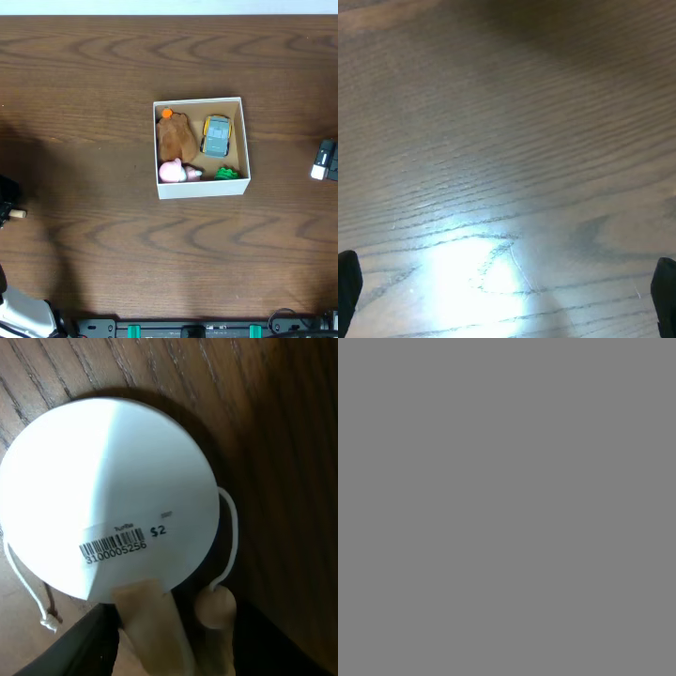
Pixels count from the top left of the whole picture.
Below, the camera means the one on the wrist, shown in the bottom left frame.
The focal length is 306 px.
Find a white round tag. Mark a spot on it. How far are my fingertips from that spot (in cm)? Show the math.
Where the fingertips would meet: pixel (166, 615), depth ~ 9.5 cm
White round tag: pixel (102, 498), depth ~ 6.8 cm
Ahead = object depth - fingertip depth = 6.8 - 9.5 = -2.7 cm
Right of the fingertips ~ -1.4 cm
Down from the fingertips ~ -3.6 cm
Total distance = sqrt(ahead**2 + right**2 + down**2) = sqrt((-2.7)**2 + (-1.4)**2 + (-3.6)**2) = 4.7 cm
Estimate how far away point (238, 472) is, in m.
0.08
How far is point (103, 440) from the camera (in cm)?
6.3
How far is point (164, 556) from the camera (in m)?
0.07
